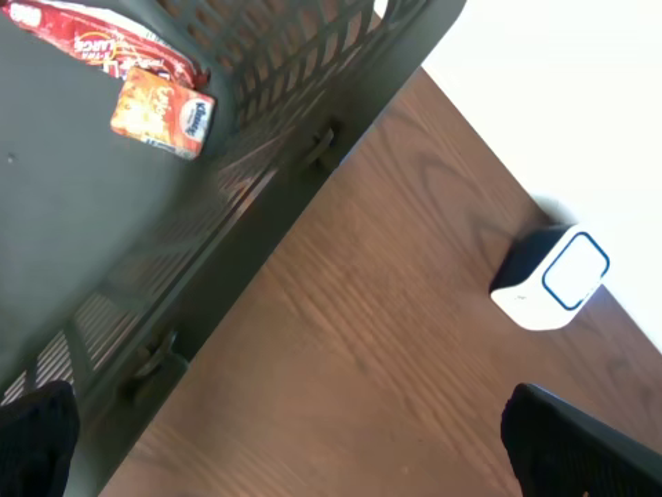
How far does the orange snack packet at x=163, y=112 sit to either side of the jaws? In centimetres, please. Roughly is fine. left by 10
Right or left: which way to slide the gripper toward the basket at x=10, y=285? left
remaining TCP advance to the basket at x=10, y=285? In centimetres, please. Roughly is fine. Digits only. 22
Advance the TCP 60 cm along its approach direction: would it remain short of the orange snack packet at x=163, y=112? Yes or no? No.
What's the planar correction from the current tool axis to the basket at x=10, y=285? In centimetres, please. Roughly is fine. left by 21 and down by 10
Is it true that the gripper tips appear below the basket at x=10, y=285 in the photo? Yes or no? Yes.
